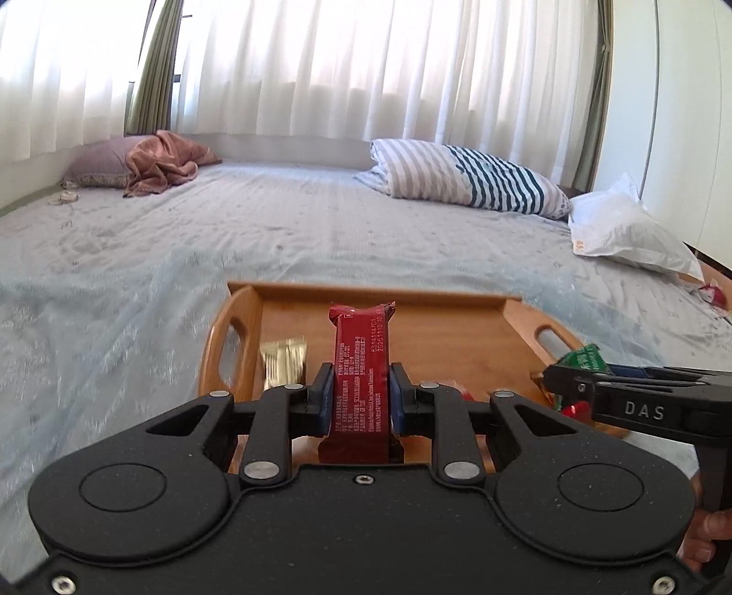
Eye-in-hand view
> Compute the depth of the surface at <290, 88> in camera coordinates. Use meters.
1.38 metres.
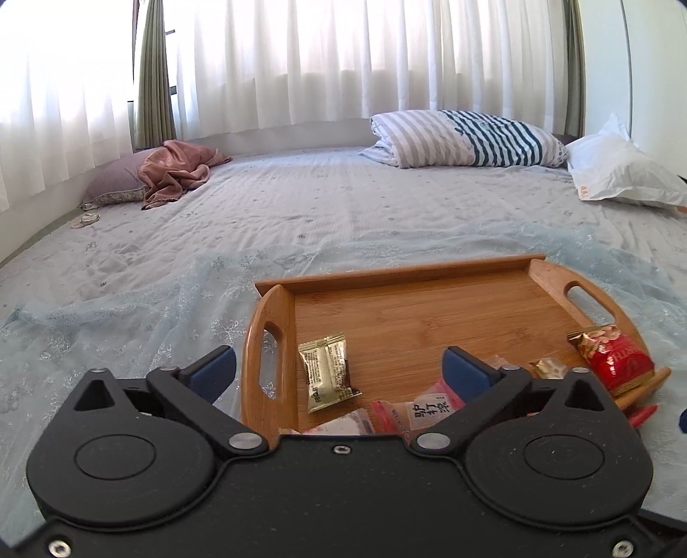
> Compute the depth of the surface at <260, 66> in camera coordinates. Use meters.
1.31 metres.
